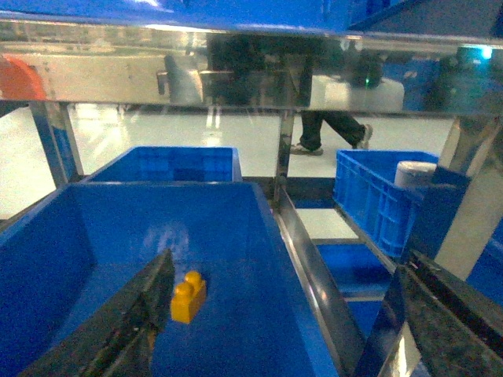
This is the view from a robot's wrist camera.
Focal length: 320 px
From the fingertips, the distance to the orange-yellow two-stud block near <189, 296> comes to 42.0 cm.
